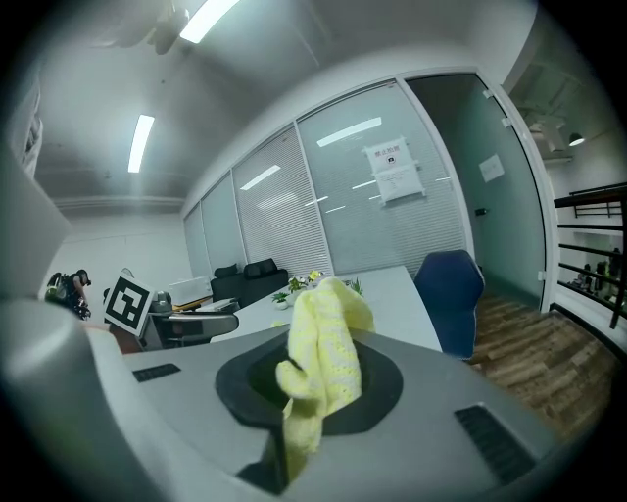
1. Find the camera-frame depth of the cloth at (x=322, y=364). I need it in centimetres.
6.7
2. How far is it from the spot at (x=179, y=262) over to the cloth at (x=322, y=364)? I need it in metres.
4.016
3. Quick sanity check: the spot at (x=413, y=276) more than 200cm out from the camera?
No
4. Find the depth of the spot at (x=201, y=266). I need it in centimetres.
260.1
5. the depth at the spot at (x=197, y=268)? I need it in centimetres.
272.2
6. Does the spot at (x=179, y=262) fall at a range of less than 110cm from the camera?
No
